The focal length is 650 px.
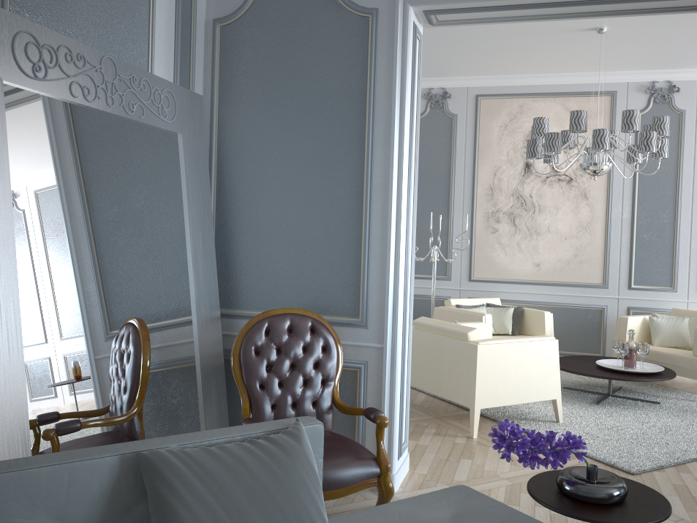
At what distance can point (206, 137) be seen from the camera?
3.16 metres

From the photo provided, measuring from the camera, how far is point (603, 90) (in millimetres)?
6022

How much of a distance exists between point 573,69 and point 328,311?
4.13 meters

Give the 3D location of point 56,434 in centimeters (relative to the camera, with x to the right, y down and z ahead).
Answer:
(-90, 54, 202)

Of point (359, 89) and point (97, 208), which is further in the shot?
point (359, 89)

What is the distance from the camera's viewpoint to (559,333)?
620 centimetres

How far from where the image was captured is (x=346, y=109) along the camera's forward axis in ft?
9.69

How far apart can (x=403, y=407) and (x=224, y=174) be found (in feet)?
4.57

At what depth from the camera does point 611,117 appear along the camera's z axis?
6.01 m

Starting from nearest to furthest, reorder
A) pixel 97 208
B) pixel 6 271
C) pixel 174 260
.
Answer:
pixel 6 271, pixel 97 208, pixel 174 260

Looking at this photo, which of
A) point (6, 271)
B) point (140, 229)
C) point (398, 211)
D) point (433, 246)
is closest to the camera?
point (6, 271)

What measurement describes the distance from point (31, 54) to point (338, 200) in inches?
55.0

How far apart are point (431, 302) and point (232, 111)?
12.7ft

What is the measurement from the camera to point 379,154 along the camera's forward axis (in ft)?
9.57

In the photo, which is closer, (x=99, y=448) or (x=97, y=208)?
(x=99, y=448)

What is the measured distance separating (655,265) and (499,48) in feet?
8.11

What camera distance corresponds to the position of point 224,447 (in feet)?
4.81

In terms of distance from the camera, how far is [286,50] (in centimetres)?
303

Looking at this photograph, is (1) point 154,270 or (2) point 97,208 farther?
(1) point 154,270

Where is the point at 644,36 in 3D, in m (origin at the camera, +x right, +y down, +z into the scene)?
(2.26, -1.71, 4.90)

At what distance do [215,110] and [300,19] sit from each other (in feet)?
1.95

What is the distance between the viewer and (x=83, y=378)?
2.15 m

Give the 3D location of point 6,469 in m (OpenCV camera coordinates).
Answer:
(-0.67, 0.41, 1.28)
